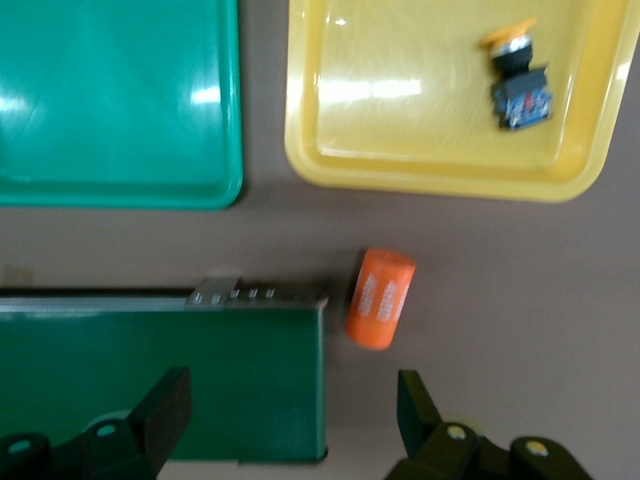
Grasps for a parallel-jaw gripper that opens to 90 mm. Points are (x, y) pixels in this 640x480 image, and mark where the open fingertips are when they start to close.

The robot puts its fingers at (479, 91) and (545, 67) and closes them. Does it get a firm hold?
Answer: Yes

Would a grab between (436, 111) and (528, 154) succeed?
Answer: No

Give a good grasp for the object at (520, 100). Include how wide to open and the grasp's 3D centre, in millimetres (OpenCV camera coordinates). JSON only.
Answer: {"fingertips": [[467, 54], [557, 105]], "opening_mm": 90, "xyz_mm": [159, -134, 320]}

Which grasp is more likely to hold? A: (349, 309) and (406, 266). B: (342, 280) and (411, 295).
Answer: B

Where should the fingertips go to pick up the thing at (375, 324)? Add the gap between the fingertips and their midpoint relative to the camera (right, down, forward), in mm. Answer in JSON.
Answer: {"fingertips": [[342, 284], [407, 302]], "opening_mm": 65, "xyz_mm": [50, 49, 366]}

